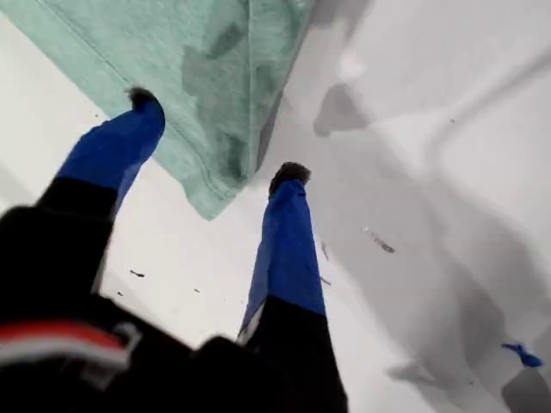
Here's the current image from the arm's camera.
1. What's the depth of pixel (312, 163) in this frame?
roughly 0.171 metres
